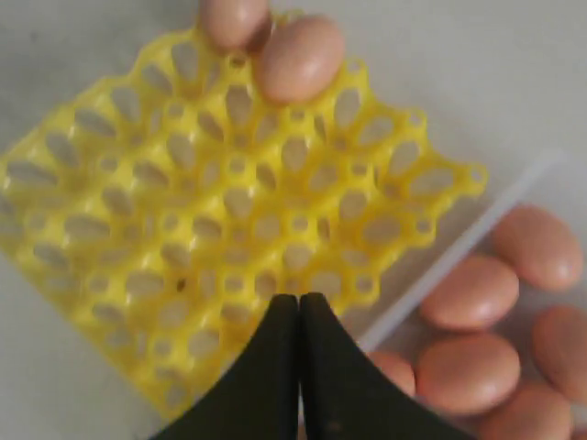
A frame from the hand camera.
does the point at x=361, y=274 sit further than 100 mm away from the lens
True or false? True.
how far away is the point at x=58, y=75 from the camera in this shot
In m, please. 0.304 m.
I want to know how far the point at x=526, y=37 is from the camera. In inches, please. 13.2 in.
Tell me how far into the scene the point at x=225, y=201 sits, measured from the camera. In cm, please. 25.4 cm.
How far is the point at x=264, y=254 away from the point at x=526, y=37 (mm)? 255 mm.
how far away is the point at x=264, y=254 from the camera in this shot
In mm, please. 250 mm.
